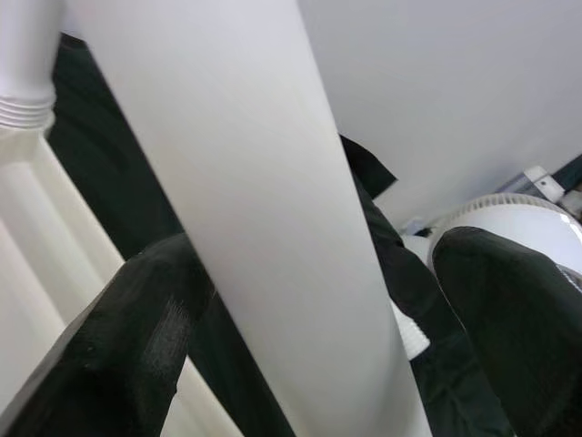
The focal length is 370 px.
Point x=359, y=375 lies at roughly 3 inches from the camera.
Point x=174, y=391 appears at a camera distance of 3 inches.
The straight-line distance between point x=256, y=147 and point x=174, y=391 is 2 inches.
